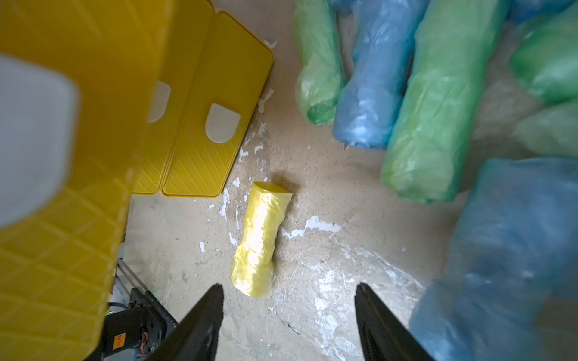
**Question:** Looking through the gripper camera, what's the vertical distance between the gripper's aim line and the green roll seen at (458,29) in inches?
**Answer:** up: 4.2 inches

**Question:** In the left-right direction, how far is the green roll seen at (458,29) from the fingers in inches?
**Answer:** right: 3.3 inches

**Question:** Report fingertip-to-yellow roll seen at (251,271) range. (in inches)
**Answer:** 4.2 inches

